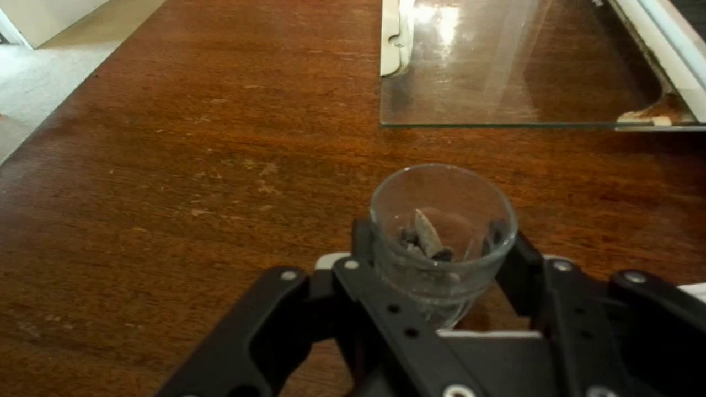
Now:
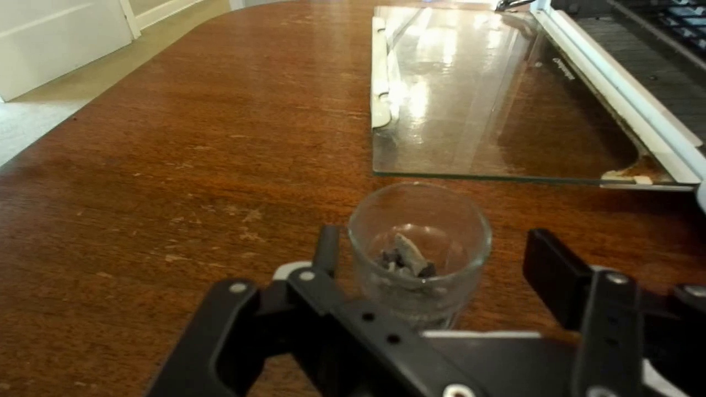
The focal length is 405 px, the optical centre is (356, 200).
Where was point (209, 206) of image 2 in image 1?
[228, 160]
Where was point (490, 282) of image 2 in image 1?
hidden
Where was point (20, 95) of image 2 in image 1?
[47, 41]
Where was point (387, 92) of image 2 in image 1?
[397, 35]
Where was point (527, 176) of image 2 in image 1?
[542, 117]
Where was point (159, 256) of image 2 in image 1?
[185, 210]
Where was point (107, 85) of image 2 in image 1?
[127, 25]
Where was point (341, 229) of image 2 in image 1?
[352, 181]
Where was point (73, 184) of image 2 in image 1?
[103, 143]
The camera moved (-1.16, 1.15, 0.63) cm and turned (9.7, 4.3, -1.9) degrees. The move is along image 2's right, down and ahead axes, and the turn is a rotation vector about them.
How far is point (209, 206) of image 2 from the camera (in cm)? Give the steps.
Same point in image 1: (228, 160)
Lens distortion: small
Corrected for the turn = (228, 160) rotated by (-9.7, -4.3, 1.9) degrees = (194, 224)
Disparity in y = 224 - 206 = 18 px
Pixels from centre = 224 - 200 = 24 px
Depth = (focal length * move down - pixels from centre * move ahead) / disparity = (405 * 1.15 - 24 * 0.63) / 18 = (465.75 - 15.12) / 18 = 450.63 / 18 = 25.0 cm
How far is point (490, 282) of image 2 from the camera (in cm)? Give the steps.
Same point in image 1: hidden, so can't triangulate
Estimated depth ~ 20.4 cm
